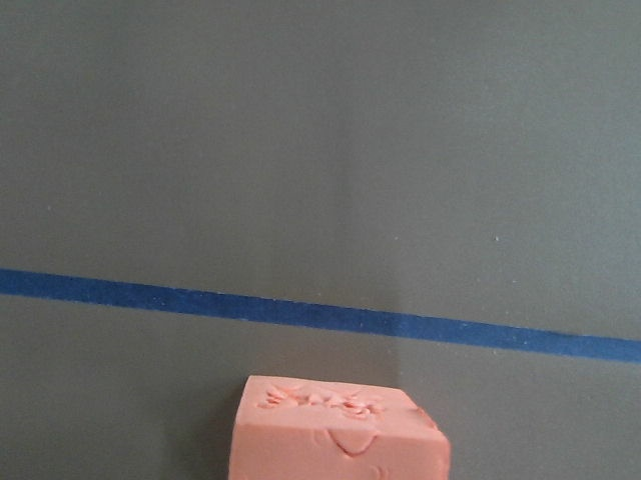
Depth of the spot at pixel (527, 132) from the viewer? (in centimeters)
21.6
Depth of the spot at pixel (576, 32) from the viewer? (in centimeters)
22.2
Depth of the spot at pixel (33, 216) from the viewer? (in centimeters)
19.9
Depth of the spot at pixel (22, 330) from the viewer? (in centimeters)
19.6
